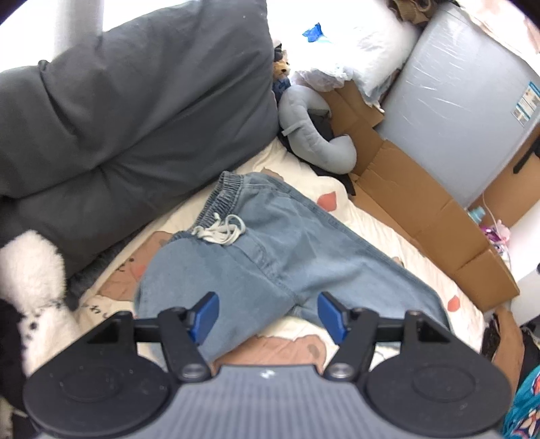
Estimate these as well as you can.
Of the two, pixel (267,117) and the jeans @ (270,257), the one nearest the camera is the jeans @ (270,257).
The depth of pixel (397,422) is 1.4 inches.
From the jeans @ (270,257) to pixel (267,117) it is 14.2 inches.
